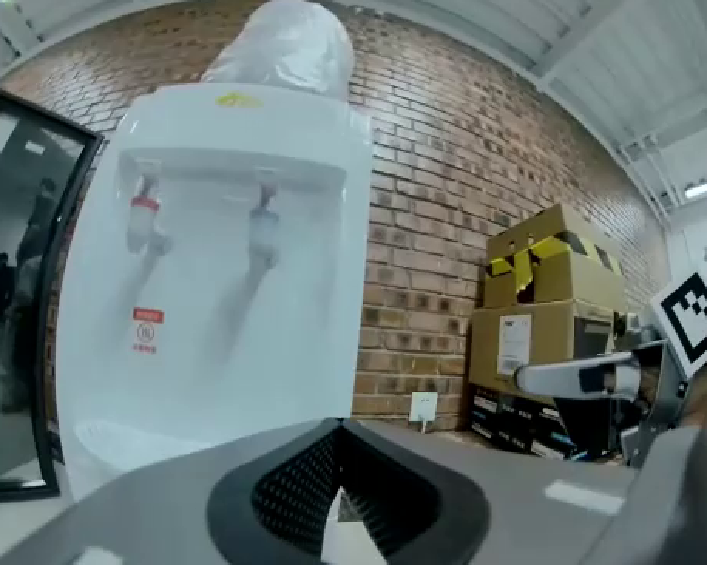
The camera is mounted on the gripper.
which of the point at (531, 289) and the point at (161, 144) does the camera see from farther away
point at (531, 289)
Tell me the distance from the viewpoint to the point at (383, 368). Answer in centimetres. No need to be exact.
61
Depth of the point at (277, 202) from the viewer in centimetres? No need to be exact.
23
